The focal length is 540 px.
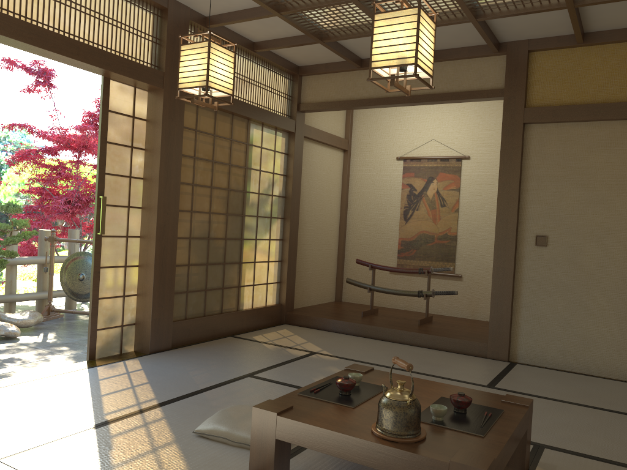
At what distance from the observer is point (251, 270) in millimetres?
5880

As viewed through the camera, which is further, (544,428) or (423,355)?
(423,355)

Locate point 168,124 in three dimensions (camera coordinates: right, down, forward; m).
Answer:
(-1.23, -0.94, 4.59)

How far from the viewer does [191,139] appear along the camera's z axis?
4973 mm

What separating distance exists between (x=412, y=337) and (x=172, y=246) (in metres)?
2.56

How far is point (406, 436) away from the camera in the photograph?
2093 mm

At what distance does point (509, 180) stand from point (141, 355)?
3644 millimetres

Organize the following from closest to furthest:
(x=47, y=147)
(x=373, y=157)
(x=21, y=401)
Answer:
(x=21, y=401), (x=373, y=157), (x=47, y=147)

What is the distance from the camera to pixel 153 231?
4561mm

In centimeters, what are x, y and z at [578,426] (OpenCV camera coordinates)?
(165, 119, 338)

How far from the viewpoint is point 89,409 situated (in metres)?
3.18

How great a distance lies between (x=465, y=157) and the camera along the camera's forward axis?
668 cm

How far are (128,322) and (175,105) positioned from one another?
189cm

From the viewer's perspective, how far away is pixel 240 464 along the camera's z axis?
2572 mm

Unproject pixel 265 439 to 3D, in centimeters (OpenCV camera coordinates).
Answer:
(-21, 87, 233)

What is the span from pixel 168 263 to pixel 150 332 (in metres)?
0.60

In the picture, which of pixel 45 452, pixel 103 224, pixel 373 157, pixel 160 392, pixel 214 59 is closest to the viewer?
pixel 45 452

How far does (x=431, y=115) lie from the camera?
22.8 ft

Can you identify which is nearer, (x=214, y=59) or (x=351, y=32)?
(x=214, y=59)

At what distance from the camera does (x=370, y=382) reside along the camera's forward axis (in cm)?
288

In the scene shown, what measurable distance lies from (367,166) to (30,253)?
199 inches

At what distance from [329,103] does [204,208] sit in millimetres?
1967

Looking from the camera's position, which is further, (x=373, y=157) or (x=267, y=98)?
(x=373, y=157)
